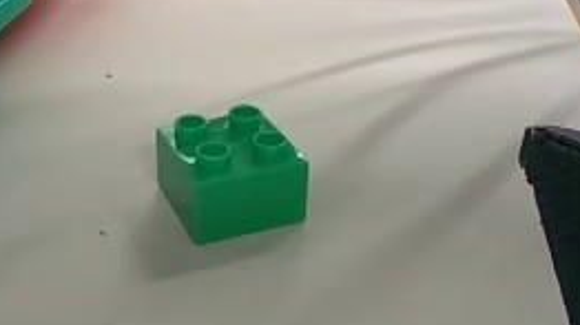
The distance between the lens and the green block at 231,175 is 226 millimeters.
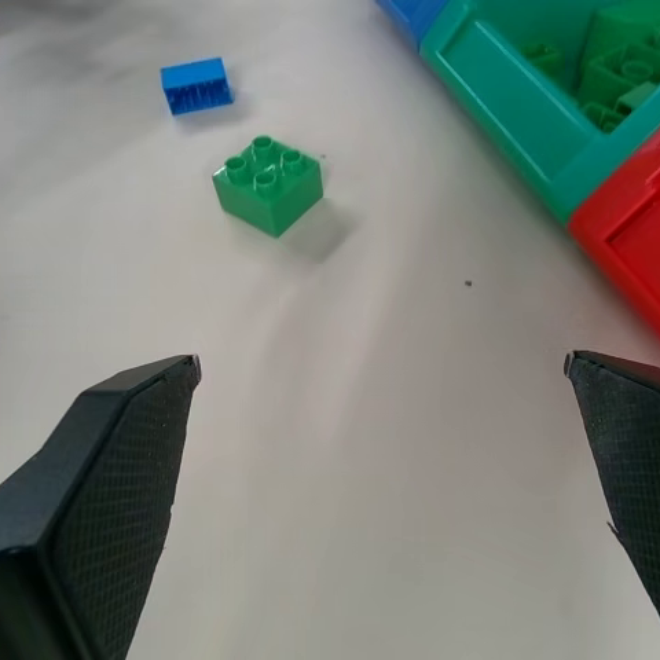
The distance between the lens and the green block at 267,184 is 212 millimeters.
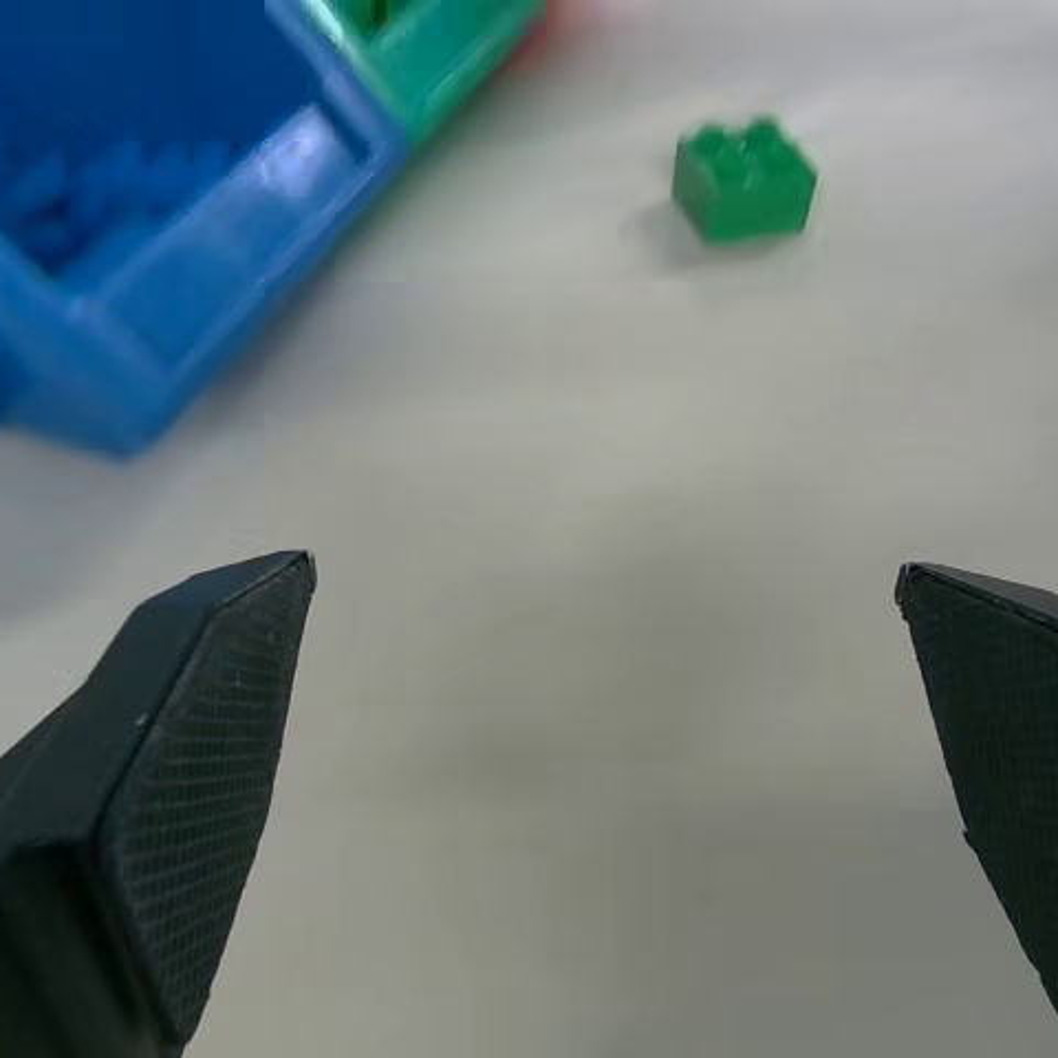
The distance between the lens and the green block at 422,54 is 248 millimeters.
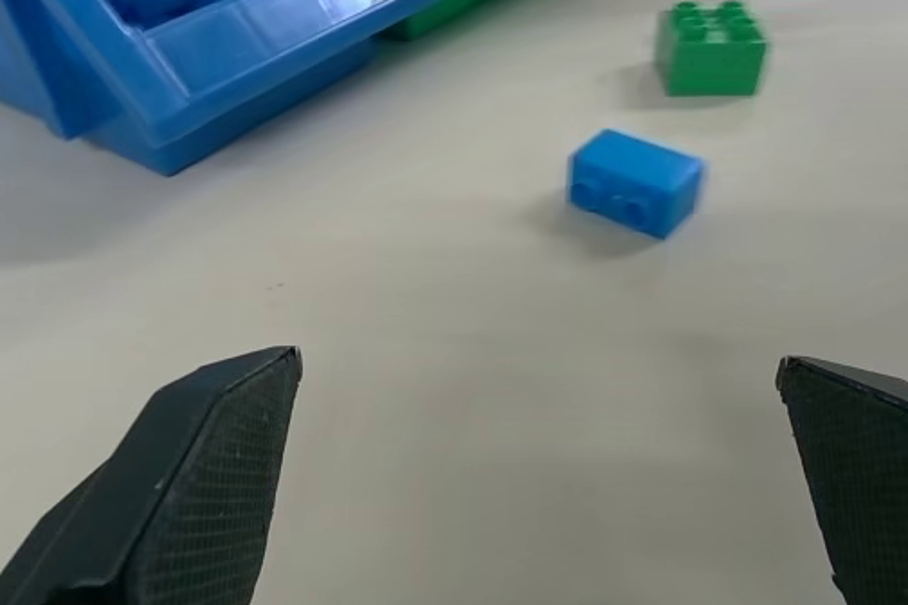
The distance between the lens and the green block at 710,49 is 239 millimeters.
